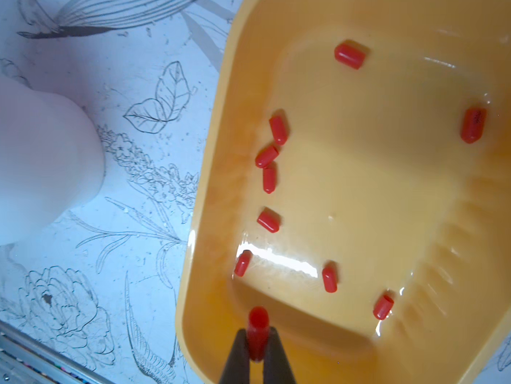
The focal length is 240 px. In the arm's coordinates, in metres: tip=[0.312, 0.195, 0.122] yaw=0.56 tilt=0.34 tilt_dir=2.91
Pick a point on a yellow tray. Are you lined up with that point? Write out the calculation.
Yellow tray: pixel (441, 221)
Spot straight below the gripper: (289, 240)
Error right in the picture: about 0.103 m
Error up in the picture: about 0.023 m
Picture right, in the arm's axes = (cos(yaw), sin(yaw)) = (cos(0.56), sin(0.56)) = (0.847, 0.531)
Picture up, in the arm's axes = (-sin(yaw), cos(yaw)) = (-0.531, 0.847)
Move = error right * picture right + error up * picture up = 0.103 * (0.847, 0.531) + 0.023 * (-0.531, 0.847) = (0.075, 0.074) m
Goal = tip + move = (0.312, 0.195) + (0.075, 0.074) = (0.387, 0.269) m
Distance to move = sqrt(0.075^2 + 0.074^2) = 0.105 m
Lined up (within 0.02 m)? 0.105 >= 0.02, so no
